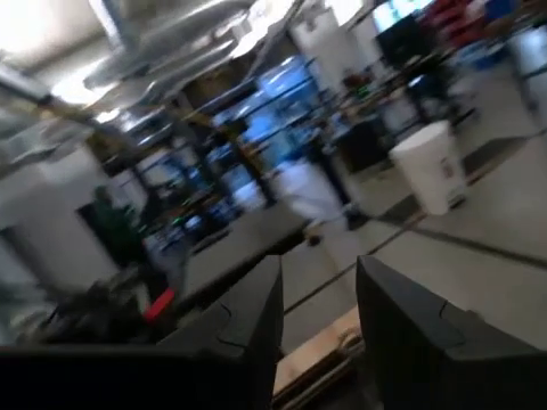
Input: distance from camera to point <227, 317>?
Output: Approximately 68 mm.
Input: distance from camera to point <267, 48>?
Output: Approximately 5635 mm.
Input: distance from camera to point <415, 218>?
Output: Approximately 3051 mm.
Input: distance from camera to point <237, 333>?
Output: Approximately 62 mm.
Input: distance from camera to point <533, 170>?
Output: Approximately 2666 mm.
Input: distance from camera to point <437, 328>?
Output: Approximately 62 mm.
